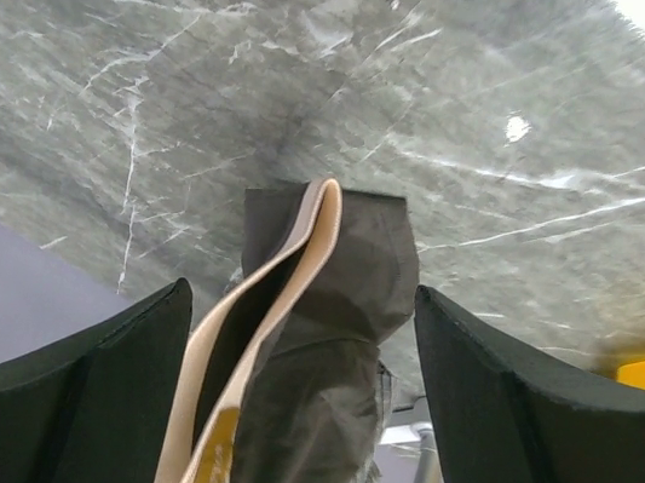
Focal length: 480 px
Which is more close to camera, the spot at (232, 205) or the spot at (61, 188)?
the spot at (232, 205)

Which is more close to camera, the spot at (442, 193) or the spot at (265, 476)?
the spot at (265, 476)

Which is more close to camera, the spot at (537, 463) or the spot at (616, 114)?
the spot at (537, 463)

In the actual world, the spot at (61, 188) is how far from the spot at (320, 45)?
28.4 centimetres

